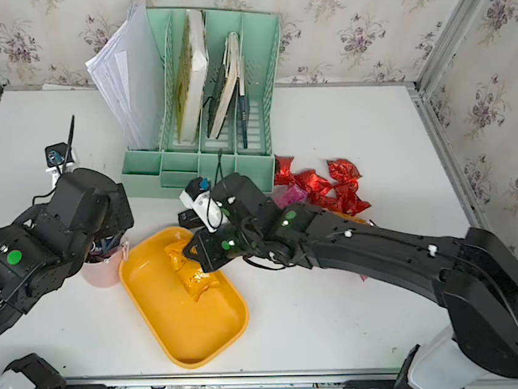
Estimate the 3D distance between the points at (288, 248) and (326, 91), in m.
0.744
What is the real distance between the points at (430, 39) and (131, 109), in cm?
80.5
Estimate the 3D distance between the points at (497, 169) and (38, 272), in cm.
102.9
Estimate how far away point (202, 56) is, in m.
0.911
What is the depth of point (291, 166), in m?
1.038
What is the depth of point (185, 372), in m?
0.787
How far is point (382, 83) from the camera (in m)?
1.282
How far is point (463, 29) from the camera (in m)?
1.112
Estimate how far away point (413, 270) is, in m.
0.484
